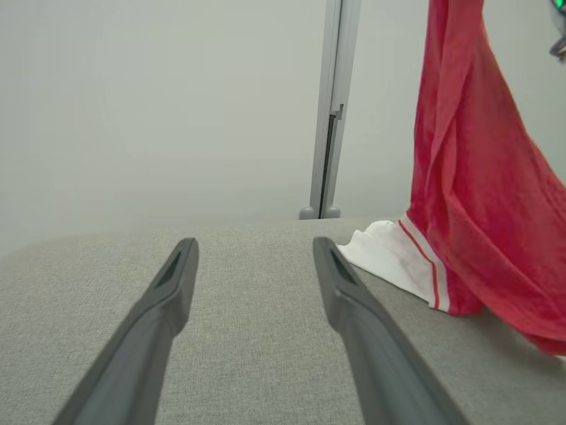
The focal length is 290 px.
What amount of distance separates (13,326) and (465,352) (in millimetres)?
400

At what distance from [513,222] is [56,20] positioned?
77.5cm

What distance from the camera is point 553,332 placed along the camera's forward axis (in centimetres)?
20.0

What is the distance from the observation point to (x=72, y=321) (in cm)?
24.6

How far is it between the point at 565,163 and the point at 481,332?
0.883 m

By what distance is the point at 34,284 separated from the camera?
29.8cm

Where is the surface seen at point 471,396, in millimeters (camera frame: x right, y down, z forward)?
(134, 131, 203)

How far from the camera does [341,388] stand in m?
0.202

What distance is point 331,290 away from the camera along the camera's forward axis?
84 mm

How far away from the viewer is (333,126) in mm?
715

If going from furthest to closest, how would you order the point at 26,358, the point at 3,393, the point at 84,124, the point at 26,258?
1. the point at 84,124
2. the point at 26,258
3. the point at 26,358
4. the point at 3,393

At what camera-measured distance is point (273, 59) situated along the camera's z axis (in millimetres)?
624

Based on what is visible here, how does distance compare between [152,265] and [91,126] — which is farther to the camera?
[91,126]

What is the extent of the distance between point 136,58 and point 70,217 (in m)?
0.428

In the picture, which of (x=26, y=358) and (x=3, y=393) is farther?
(x=26, y=358)

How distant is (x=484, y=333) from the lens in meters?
0.252

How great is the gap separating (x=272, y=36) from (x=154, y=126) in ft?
1.043

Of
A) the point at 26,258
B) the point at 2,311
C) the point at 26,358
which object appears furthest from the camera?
the point at 26,258

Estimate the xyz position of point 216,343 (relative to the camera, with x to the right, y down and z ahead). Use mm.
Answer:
(-54, 108, 230)

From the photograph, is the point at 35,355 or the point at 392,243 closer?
the point at 35,355

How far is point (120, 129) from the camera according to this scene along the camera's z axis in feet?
2.070

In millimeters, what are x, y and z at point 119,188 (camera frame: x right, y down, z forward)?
(-403, -59, 688)

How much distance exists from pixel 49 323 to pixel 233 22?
0.600m
